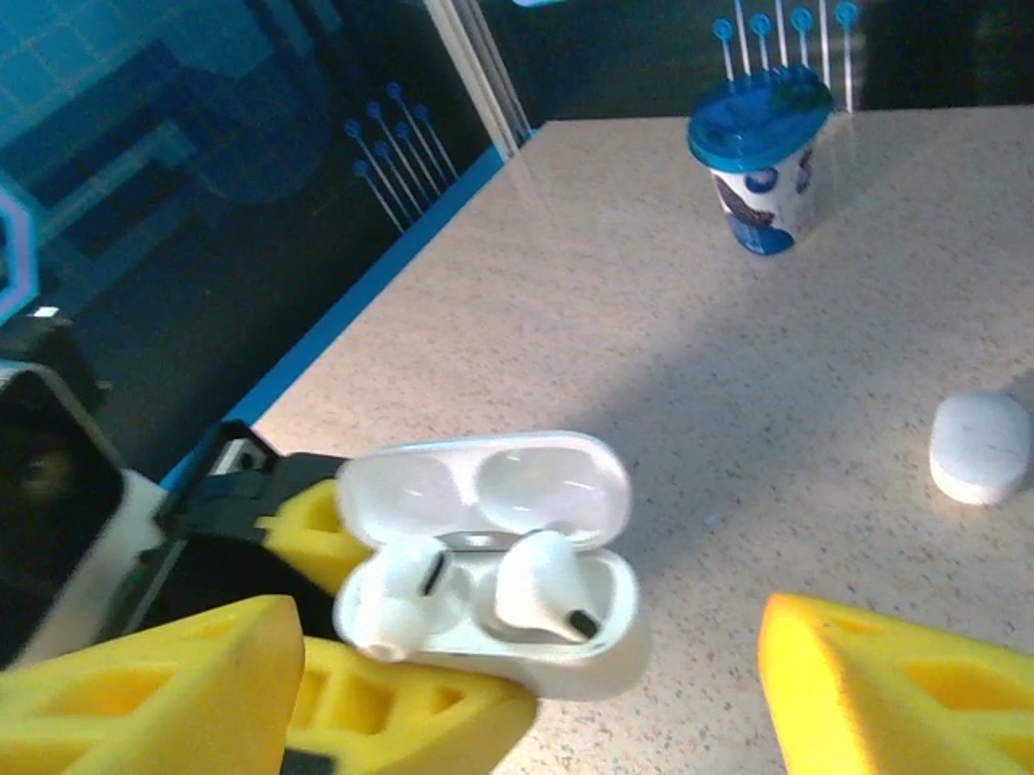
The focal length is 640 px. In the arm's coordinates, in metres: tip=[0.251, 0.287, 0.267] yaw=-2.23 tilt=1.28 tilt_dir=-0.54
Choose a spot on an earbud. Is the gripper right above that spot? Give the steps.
Earbud: pixel (540, 585)
Where the gripper would land: (577, 680)
Error right in the picture ≈ -0.001 m
Error up in the picture ≈ 0.012 m
Picture right, in the arm's axes = (cos(yaw), sin(yaw)) = (cos(-2.23), sin(-2.23)) = (-0.612, -0.790)
Picture up, in the arm's axes = (-sin(yaw), cos(yaw)) = (0.790, -0.612)
Move = error right × picture right + error up × picture up = -0.001 × (-0.612, -0.790) + 0.012 × (0.790, -0.612) = (0.010, -0.007) m
New position = tip + move = (0.251, 0.287) + (0.010, -0.007) = (0.261, 0.280) m
Length of the move = √(0.010² + (-0.007)²) = 0.012 m
Lined up (within 0.02 m)? 0.012 < 0.02, so yes
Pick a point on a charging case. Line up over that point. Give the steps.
Charging case: pixel (519, 483)
Where the gripper would land: (577, 680)
Error right in the picture ≈ -0.004 m
Error up in the picture ≈ 0.033 m
Picture right, in the arm's axes = (cos(yaw), sin(yaw)) = (cos(-2.23), sin(-2.23)) = (-0.612, -0.790)
Picture up, in the arm's axes = (-sin(yaw), cos(yaw)) = (0.790, -0.612)
Move = error right × picture right + error up × picture up = -0.004 × (-0.612, -0.790) + 0.033 × (0.790, -0.612) = (0.029, -0.017) m
New position = tip + move = (0.251, 0.287) + (0.029, -0.017) = (0.280, 0.270) m
Length of the move = √(0.029² + (-0.017)²) = 0.034 m
Lined up to begin with (within 0.02 m)? 0.034 ≥ 0.02, so no
